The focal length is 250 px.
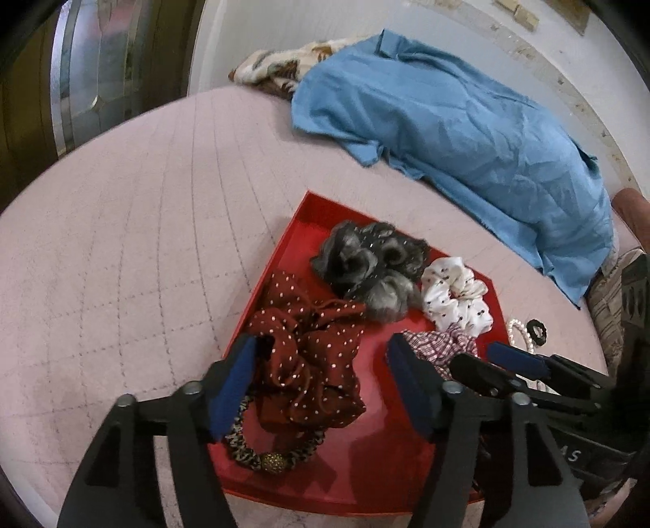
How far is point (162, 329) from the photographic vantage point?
0.14 meters

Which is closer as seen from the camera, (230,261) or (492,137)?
(230,261)

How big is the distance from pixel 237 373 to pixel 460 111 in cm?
62.1

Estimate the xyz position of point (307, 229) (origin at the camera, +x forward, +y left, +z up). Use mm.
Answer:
(241, 15, 43)

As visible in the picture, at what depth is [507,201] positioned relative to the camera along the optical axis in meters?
0.44

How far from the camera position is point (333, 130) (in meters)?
0.43

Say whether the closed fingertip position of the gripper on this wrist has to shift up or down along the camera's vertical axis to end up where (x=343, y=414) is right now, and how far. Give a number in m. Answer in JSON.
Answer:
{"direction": "down", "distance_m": 0.038}

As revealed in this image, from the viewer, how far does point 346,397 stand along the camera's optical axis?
114 mm

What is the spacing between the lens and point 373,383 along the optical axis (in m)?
0.16

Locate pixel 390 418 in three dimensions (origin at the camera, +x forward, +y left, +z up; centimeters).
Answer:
(14.6, -4.6, -10.0)

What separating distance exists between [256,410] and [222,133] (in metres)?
0.40

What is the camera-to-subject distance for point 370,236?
0.625ft

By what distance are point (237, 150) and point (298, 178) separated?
10.6 cm

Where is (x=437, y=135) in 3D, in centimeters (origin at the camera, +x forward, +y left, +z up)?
(40.6, -22.9, 27.5)

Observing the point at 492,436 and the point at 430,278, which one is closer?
the point at 492,436

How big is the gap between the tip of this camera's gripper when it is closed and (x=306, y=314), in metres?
0.02

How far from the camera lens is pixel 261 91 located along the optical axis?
1.661 feet

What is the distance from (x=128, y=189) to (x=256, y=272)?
0.627ft

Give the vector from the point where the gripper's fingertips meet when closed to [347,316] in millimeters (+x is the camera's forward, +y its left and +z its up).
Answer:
(27, -16, 7)

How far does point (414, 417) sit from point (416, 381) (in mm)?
13

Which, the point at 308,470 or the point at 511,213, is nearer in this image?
the point at 308,470

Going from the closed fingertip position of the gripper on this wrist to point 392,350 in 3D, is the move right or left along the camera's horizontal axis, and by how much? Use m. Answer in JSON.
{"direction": "right", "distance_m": 0.032}

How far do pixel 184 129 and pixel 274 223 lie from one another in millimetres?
284

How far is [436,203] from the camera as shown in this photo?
1.371 ft

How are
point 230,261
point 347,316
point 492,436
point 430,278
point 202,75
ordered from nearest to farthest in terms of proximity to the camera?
point 492,436 → point 347,316 → point 230,261 → point 430,278 → point 202,75

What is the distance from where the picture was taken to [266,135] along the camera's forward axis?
1.221ft

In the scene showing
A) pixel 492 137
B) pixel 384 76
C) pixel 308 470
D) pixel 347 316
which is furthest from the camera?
pixel 384 76
